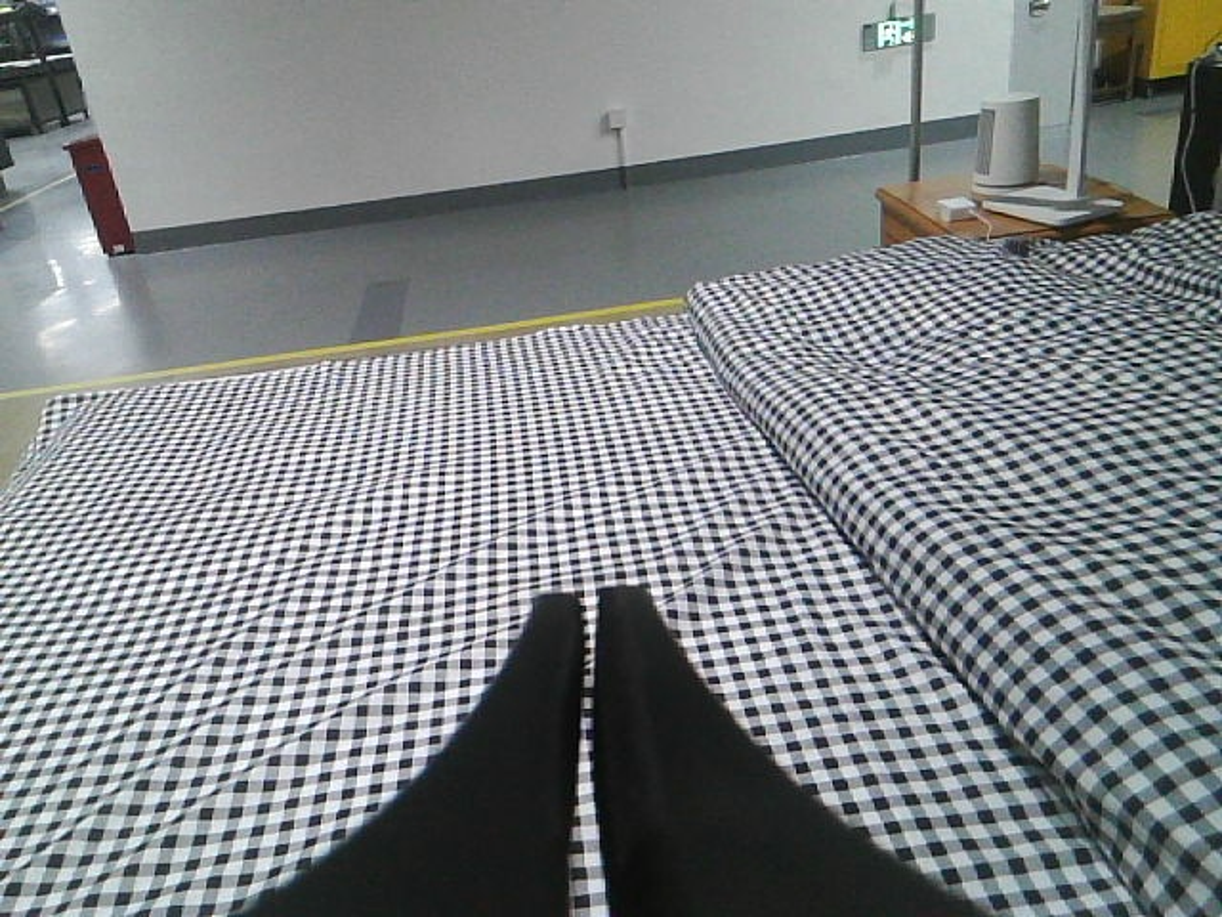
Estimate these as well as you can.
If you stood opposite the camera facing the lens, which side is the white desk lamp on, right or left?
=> left
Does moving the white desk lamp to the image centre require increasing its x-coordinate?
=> no
